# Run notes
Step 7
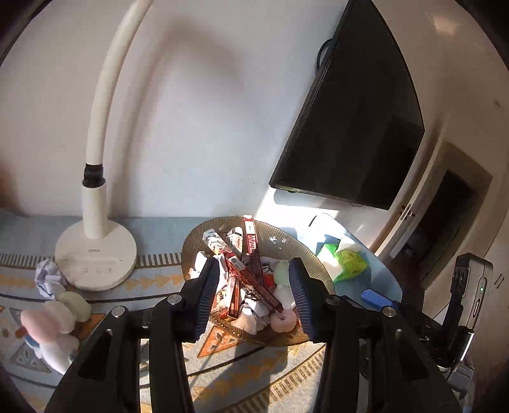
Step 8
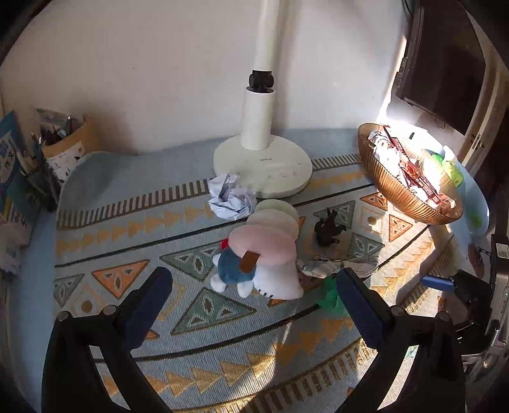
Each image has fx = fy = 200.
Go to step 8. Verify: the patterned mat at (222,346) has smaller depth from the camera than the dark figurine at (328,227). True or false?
true
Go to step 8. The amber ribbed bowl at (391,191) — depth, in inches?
9.1
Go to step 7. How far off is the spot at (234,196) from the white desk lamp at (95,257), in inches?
13.2
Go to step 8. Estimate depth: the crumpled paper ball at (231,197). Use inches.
8.5
